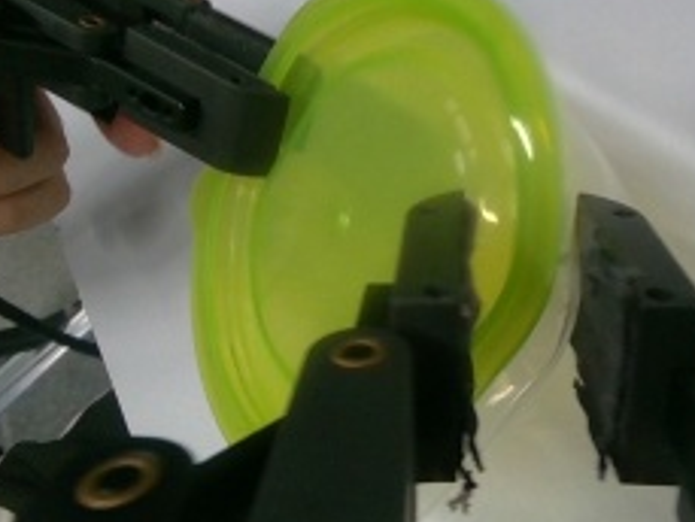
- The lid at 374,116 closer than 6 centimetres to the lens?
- No
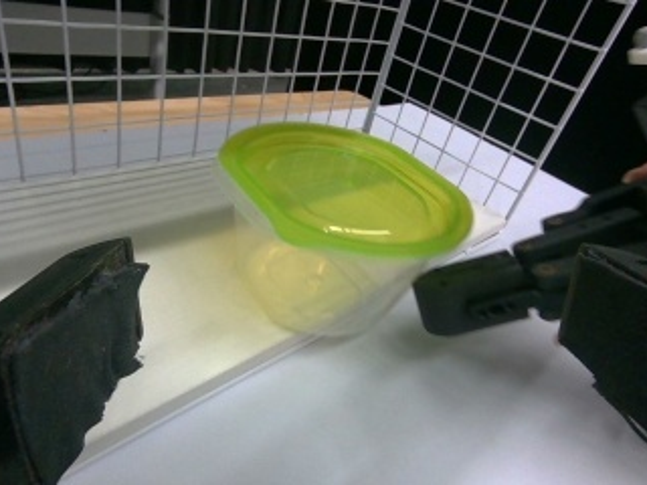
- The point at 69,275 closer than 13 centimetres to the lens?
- Yes
